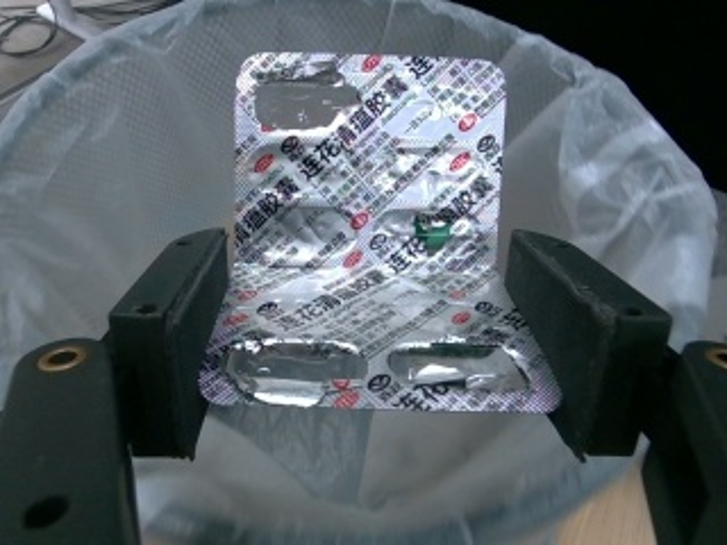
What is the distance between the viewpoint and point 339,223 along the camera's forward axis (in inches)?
5.18

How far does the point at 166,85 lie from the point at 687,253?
208mm

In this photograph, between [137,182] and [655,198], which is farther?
[137,182]

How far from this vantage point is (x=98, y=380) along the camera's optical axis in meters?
0.065

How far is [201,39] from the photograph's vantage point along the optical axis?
21.4 cm

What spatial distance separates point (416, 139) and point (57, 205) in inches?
5.38

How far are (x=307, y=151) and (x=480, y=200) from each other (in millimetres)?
47

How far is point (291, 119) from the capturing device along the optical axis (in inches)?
5.04

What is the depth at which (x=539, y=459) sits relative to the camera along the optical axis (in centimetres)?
11.8

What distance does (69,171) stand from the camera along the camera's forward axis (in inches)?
7.22

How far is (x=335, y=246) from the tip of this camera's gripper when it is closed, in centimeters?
2.4

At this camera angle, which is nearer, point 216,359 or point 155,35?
point 216,359

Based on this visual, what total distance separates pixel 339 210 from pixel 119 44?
0.134 m

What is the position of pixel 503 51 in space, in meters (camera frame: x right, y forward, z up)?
(0.060, 0.214, 0.095)

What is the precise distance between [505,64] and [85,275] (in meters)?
0.196

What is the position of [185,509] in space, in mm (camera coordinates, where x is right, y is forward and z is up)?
(-38, 102, -50)

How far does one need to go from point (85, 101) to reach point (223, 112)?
0.070 metres

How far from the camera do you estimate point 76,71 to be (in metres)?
0.182

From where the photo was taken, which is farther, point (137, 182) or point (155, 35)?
point (137, 182)

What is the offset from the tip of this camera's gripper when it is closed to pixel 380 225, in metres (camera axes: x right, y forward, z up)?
(0.001, 0.020, 0.014)

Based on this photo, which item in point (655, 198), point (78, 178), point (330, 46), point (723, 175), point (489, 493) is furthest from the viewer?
point (723, 175)

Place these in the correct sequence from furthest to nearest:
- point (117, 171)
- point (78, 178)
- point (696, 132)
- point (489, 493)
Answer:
point (696, 132), point (117, 171), point (78, 178), point (489, 493)

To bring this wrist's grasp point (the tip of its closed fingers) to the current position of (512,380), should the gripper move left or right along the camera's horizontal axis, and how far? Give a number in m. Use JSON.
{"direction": "right", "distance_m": 0.024}

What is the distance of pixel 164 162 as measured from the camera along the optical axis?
0.233m

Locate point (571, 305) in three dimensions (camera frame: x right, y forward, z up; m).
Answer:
(0.035, 0.085, -0.006)

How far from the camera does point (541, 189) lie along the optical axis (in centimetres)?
20.8

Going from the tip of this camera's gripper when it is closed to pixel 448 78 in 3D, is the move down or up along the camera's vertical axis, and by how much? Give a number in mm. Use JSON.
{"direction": "up", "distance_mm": 54}
